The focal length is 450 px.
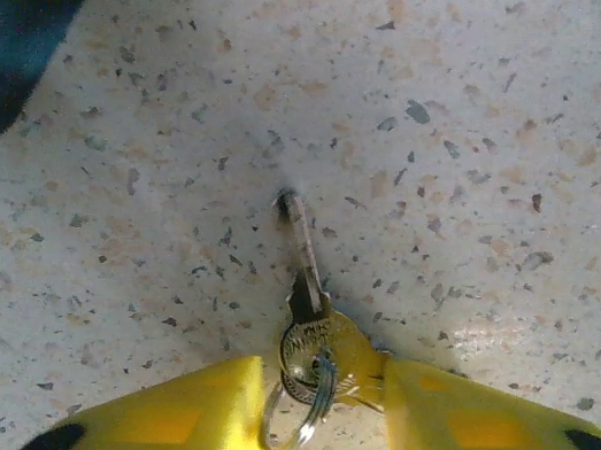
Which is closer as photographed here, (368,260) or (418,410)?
(418,410)

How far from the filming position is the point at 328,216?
0.086 m

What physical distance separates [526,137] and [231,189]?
0.185 ft

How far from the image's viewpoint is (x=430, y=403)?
70 millimetres

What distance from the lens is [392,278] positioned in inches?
3.51

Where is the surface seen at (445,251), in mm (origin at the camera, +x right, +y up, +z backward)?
(29, -5, -88)

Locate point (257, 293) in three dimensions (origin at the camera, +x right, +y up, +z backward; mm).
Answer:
(-8, -14, -90)

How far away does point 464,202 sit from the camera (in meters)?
0.085

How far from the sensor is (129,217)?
0.285ft

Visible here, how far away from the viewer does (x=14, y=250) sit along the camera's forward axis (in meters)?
0.089

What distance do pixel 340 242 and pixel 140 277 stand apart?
1.58 inches

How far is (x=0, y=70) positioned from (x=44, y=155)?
0.058 feet

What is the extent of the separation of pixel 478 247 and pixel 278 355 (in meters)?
0.046

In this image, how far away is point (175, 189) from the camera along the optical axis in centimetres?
8.5

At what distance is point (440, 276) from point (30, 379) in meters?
0.088

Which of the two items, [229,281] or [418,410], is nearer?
[418,410]

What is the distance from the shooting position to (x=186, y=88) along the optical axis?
0.081 metres

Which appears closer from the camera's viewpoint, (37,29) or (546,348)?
(37,29)

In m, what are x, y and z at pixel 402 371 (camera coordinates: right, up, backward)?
(0.019, -0.027, -0.081)

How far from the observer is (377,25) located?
7.7 cm

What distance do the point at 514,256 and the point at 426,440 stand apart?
1.73 inches
